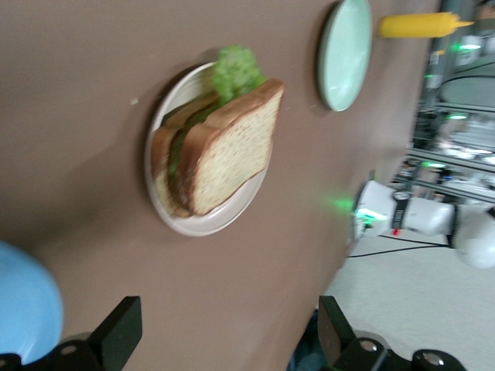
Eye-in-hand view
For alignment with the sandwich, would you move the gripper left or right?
left

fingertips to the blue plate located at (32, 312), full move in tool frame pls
16.3 centimeters to the left, 4.3 centimeters down, 6.8 centimeters forward

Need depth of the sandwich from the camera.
24.6 centimeters

